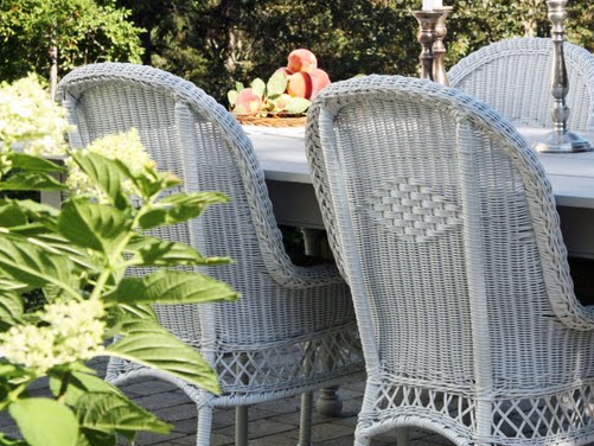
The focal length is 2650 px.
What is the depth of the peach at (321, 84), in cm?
690.5
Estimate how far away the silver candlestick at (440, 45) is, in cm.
601.2
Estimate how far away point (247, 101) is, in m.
7.05
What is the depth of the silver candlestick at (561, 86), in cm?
591.4
